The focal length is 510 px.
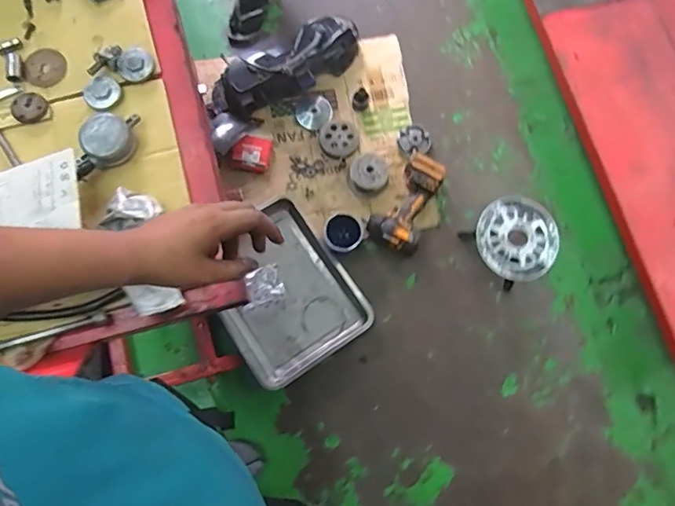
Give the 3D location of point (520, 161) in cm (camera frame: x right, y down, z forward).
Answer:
(55.7, -27.8, 153.4)

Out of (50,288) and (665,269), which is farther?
(665,269)

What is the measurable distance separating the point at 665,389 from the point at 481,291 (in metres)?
0.54

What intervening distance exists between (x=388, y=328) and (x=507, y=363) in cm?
34.1

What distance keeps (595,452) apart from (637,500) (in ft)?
0.55

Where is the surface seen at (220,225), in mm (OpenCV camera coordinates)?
(-112, -27, 484)

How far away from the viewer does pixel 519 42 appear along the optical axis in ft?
5.23

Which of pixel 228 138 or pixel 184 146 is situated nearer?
pixel 184 146

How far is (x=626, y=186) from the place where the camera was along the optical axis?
1454 mm

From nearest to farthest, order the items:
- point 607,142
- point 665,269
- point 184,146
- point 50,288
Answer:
1. point 50,288
2. point 184,146
3. point 665,269
4. point 607,142

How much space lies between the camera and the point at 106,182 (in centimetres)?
75.9

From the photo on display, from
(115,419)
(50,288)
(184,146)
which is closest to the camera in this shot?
(115,419)

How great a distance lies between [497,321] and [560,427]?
0.31 meters

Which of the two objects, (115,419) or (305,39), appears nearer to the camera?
(115,419)

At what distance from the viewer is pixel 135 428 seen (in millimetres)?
302

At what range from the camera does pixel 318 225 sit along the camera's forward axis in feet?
4.83

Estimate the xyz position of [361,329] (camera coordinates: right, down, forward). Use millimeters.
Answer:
(64, 205, 1355)

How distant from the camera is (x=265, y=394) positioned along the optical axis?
131.2 cm

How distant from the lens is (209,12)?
160.4cm

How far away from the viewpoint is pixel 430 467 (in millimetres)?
1313

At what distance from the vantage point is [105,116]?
74.3 centimetres

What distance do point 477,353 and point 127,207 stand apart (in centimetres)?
103.6

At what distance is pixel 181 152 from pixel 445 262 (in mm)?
886
